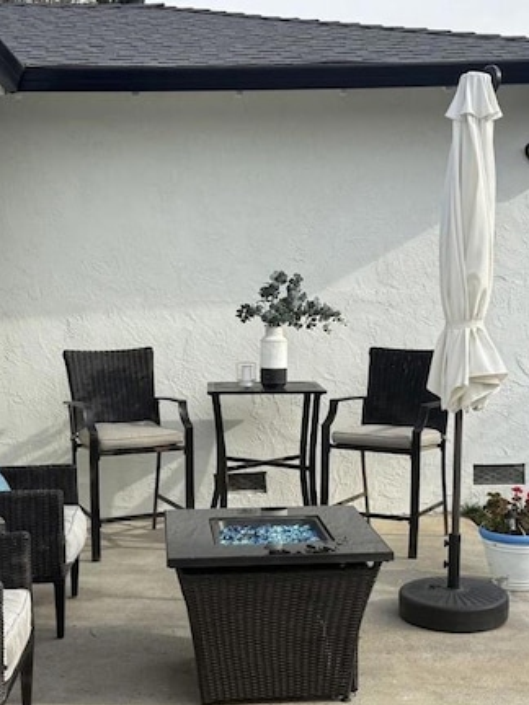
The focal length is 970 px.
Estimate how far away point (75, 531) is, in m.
4.24
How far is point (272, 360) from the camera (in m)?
5.62
